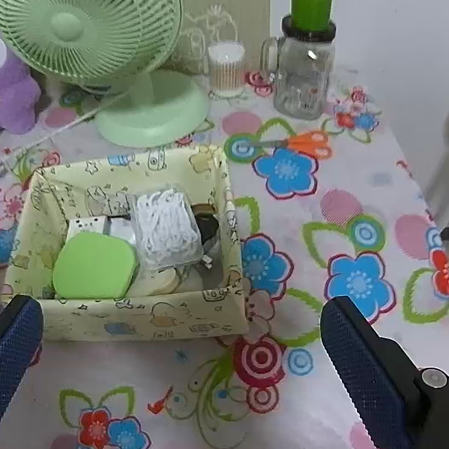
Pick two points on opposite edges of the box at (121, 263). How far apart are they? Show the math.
Physical size: about 17.4 cm
Edge pixels: (114, 156), (127, 340)
Size in the image = sqrt((127 - 114)^2 + (340 - 156)^2) = 184 px
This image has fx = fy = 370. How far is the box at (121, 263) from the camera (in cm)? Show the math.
Distance from the camera = focal length * physical size / size in the image = 370 * 17.4 / 184 = 35.0 cm
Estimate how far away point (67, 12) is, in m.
0.309
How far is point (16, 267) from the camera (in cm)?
29.6
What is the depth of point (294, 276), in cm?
36.3
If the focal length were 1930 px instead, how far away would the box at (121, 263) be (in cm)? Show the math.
Distance from the camera = focal length * physical size / size in the image = 1930 * 17.4 / 184 = 182.5 cm
